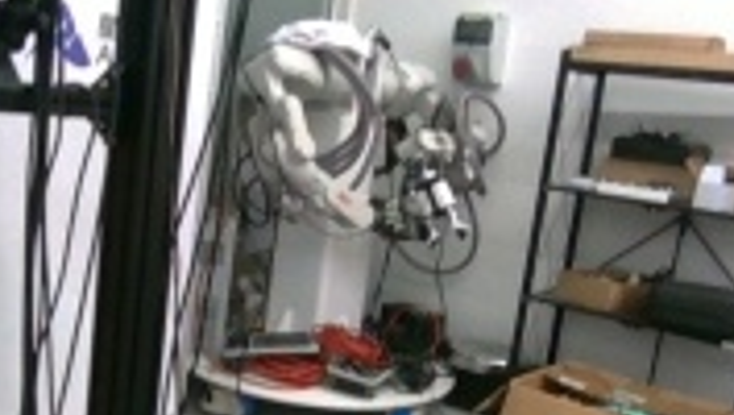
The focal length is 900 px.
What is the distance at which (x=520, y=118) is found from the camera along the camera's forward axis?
343.1 centimetres

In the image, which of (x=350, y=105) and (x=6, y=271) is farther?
(x=350, y=105)

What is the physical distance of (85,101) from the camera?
118.1 cm

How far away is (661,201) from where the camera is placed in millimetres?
2887

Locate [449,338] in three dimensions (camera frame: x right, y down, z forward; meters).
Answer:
(0.307, 0.507, 3.527)

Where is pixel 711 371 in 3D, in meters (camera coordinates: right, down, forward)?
(1.094, 0.536, 3.063)

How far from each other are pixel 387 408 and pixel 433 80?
4.122ft

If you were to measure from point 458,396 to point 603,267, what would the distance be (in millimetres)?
680

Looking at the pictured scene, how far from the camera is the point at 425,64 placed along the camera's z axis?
11.921 feet

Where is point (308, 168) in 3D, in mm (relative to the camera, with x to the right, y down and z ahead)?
(-181, -115, 2726)

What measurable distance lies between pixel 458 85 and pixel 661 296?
1.099 metres

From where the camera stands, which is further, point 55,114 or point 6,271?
point 6,271

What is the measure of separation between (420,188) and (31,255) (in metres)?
2.040

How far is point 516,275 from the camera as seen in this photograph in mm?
3420

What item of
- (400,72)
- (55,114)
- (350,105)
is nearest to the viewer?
(55,114)

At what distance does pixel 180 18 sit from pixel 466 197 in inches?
81.38

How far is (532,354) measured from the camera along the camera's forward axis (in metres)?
3.369

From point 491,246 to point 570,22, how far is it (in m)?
0.837

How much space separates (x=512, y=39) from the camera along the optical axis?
11.348ft

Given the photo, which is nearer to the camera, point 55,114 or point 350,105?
point 55,114

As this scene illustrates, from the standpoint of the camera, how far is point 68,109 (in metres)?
1.168

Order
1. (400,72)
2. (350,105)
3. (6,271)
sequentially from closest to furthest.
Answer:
(6,271) → (350,105) → (400,72)

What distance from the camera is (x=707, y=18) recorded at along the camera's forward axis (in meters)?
3.102
